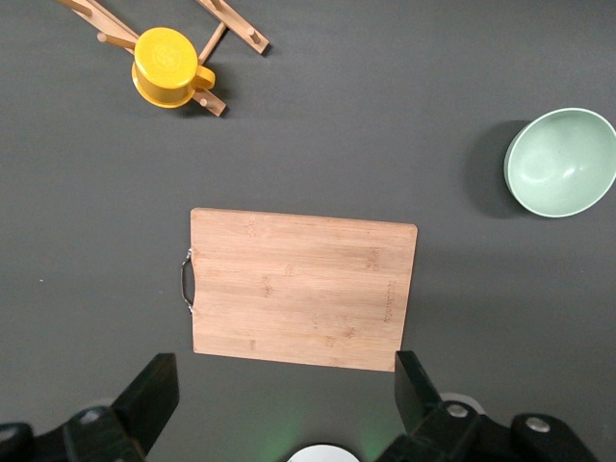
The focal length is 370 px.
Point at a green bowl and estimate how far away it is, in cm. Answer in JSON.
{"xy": [561, 159], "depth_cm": 49.8}
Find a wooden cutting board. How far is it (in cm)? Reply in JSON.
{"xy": [294, 288], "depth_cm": 56.4}
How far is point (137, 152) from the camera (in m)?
0.542
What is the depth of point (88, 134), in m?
0.540
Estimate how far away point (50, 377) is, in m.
0.645
